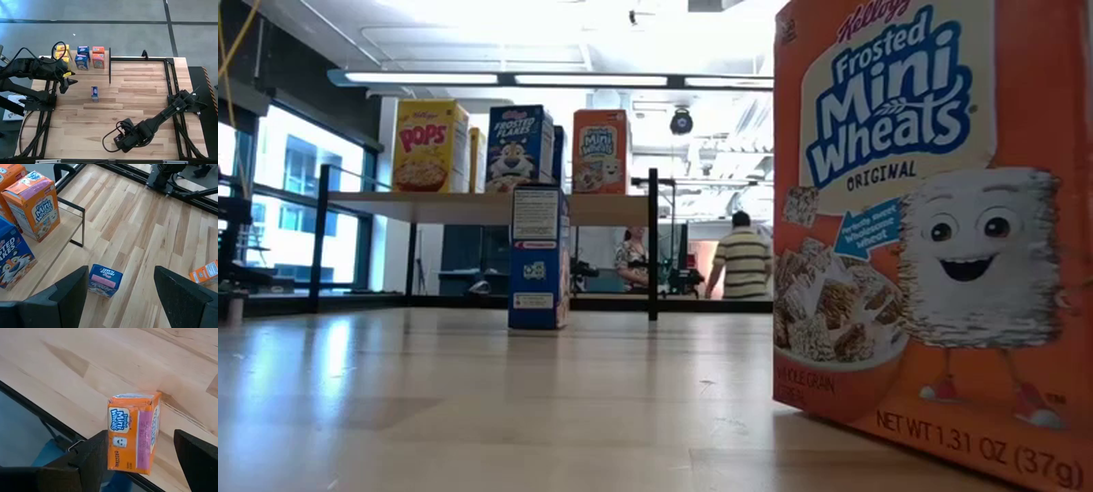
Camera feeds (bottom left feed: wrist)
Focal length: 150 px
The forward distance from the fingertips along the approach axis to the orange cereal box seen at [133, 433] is 1.9 centimetres.
